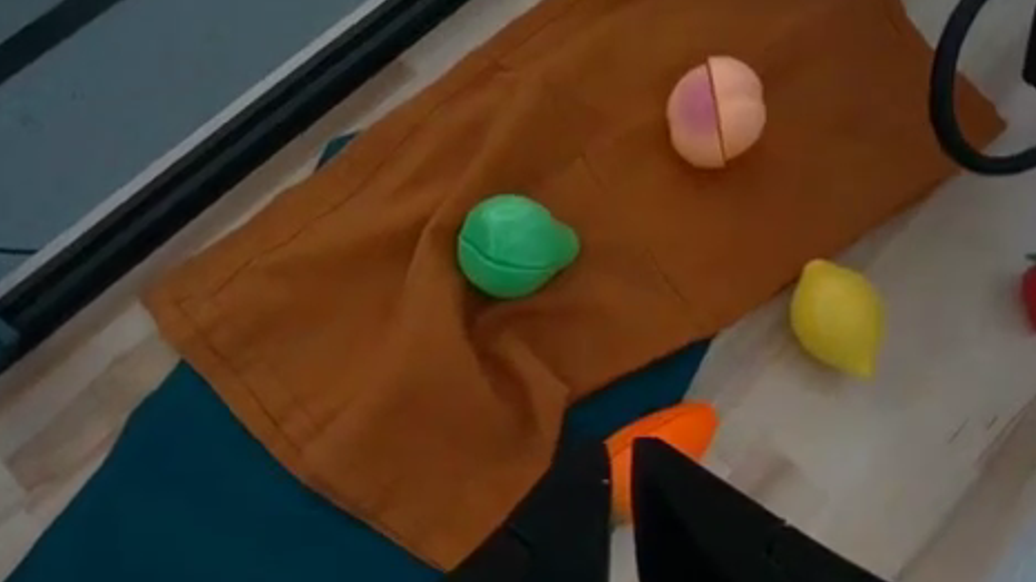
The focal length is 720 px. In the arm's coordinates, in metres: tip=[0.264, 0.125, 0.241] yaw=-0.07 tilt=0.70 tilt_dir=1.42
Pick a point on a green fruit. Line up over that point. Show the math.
Green fruit: pixel (515, 246)
Spot straight below the gripper: (543, 570)
Error right in the picture: about -0.016 m
Error up in the picture: about 0.144 m
Picture right, in the arm's axes = (cos(yaw), sin(yaw)) = (cos(-0.07), sin(-0.07)) = (0.998, -0.070)
Picture up, in the arm's axes = (-sin(yaw), cos(yaw)) = (0.070, 0.998)
Move = error right * picture right + error up * picture up = -0.016 * (0.998, -0.070) + 0.144 * (0.070, 0.998) = (-0.006, 0.145) m
Target = tip + move = (0.264, 0.125) + (-0.006, 0.145) = (0.258, 0.270) m
Distance to move = sqrt((-0.006)^2 + 0.145^2) = 0.145 m
Lined up before the move (within 0.02 m)? 0.145 >= 0.02, so no
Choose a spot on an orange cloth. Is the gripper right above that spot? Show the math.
Orange cloth: pixel (350, 369)
Spot straight below the gripper: (543, 570)
Error right in the picture: about -0.097 m
Error up in the picture: about 0.094 m
Picture right, in the arm's axes = (cos(yaw), sin(yaw)) = (cos(-0.07), sin(-0.07)) = (0.998, -0.070)
Picture up, in the arm's axes = (-sin(yaw), cos(yaw)) = (0.070, 0.998)
Move = error right * picture right + error up * picture up = -0.097 * (0.998, -0.070) + 0.094 * (0.070, 0.998) = (-0.090, 0.101) m
Target = tip + move = (0.264, 0.125) + (-0.090, 0.101) = (0.174, 0.226) m
Distance to move = sqrt((-0.090)^2 + 0.101^2) = 0.135 m
Lined up (within 0.02 m)? 0.135 >= 0.02, so no
